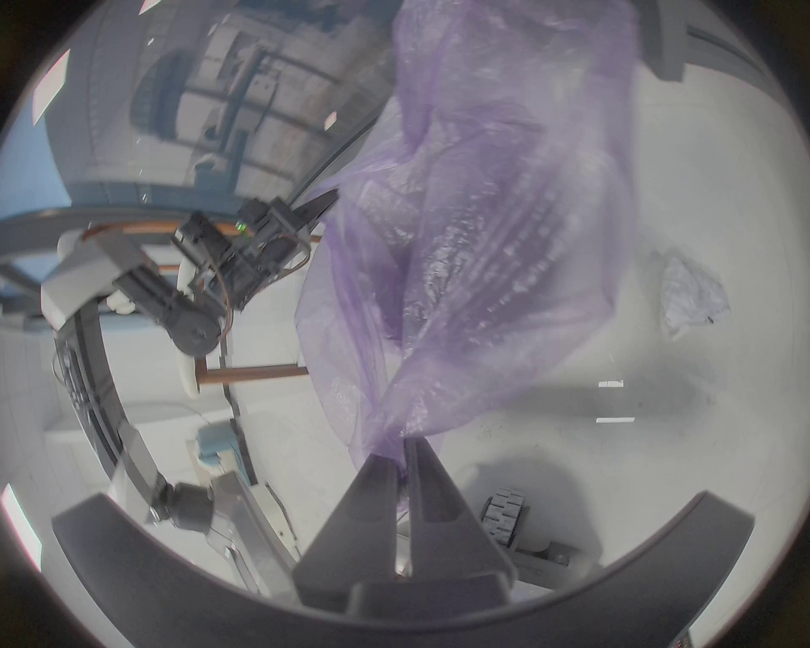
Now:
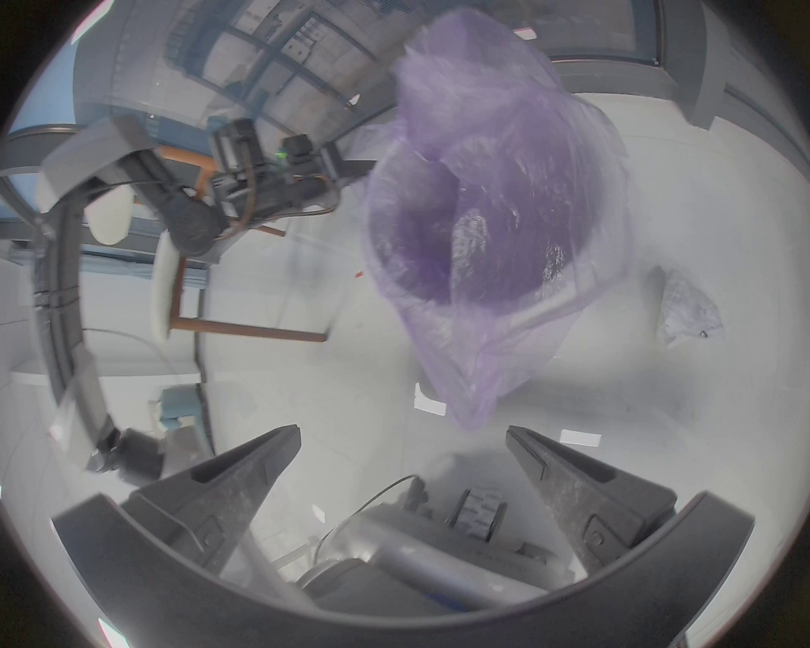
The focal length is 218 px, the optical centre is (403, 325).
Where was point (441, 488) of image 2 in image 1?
[469, 497]
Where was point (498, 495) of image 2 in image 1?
[518, 501]
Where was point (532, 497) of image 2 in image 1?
[555, 496]
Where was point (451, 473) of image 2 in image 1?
[476, 481]
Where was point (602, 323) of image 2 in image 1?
[604, 321]
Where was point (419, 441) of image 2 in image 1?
[443, 454]
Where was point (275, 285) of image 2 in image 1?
[290, 319]
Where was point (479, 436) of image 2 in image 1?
[496, 444]
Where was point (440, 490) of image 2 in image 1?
[468, 497]
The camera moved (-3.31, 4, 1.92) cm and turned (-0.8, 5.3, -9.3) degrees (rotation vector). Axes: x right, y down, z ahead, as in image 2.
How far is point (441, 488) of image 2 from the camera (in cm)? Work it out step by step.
Same point in image 1: (469, 497)
Lens distortion: too large to triangulate
Estimated depth ≈ 38.0 cm
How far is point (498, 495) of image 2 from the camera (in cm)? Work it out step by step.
Same point in image 1: (518, 501)
Lens distortion: too large to triangulate
Estimated depth ≈ 26.5 cm
